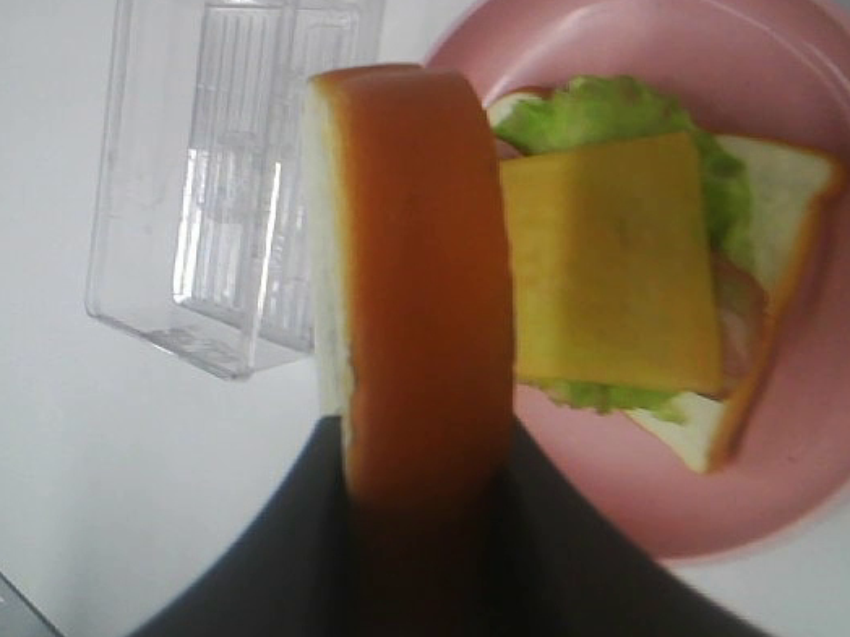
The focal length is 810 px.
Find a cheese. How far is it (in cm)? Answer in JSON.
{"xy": [605, 224], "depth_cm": 26.3}
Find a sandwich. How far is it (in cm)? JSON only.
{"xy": [664, 235], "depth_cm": 25.4}
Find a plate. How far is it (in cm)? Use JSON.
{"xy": [703, 20], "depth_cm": 27.6}
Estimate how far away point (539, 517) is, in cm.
8.6
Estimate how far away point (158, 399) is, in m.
0.49
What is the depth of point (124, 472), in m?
0.51
